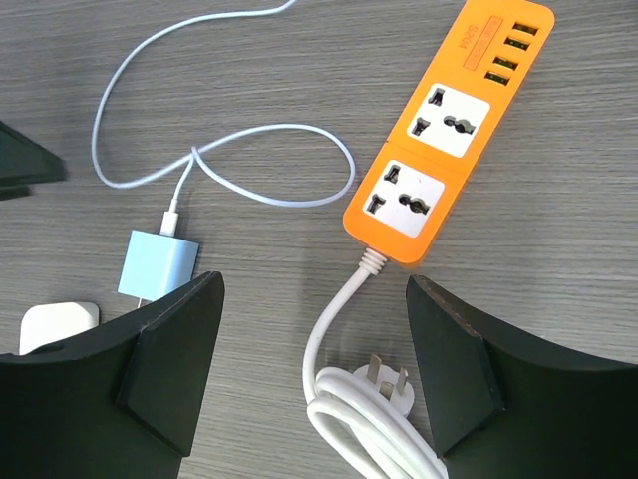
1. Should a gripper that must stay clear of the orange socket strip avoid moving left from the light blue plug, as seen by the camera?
No.
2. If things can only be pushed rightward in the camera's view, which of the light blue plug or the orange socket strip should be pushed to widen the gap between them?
The orange socket strip.
